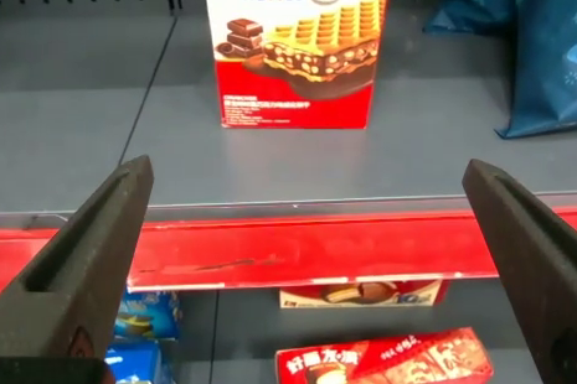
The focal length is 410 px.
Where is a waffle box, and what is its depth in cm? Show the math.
Position in the image: (297, 41)
Opposite edges: (214, 44), (379, 44)
Size in pixels = 379 - 214 = 165 px
Real size ~ 9.6 cm
Depth = focal length * real size / size in pixels = 410 * 9.6 / 165 = 23.9 cm
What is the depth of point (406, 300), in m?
0.644
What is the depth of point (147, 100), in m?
0.304
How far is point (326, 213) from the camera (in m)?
0.226
